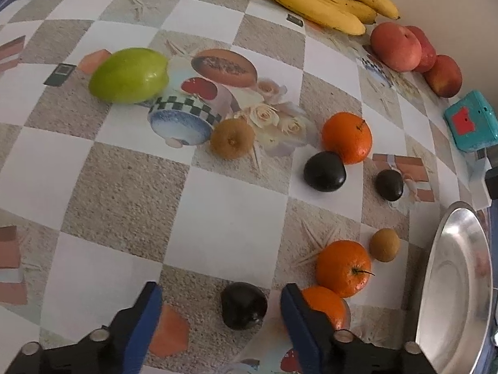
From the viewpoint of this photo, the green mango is 4.9in away.
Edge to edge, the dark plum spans 1.0in.
